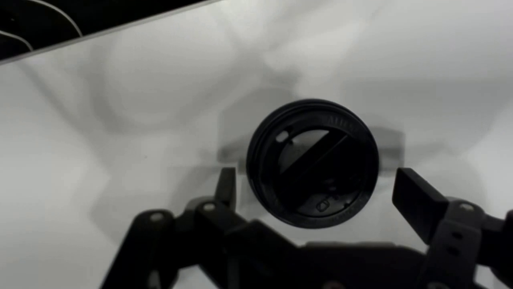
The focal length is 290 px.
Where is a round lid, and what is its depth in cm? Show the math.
Location: (312, 164)
Endpoints: (262, 121), (363, 206)
Span in pixels = √((363 − 262)² + (206 − 121)²) = 132 px
True span ≈ 7.4 cm
Distance = focal length × true span / span in pixels = 290 × 7.4 / 132 = 16.3 cm
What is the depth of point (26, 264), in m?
0.177
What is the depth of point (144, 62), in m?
0.163
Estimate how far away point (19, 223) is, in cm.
17.3
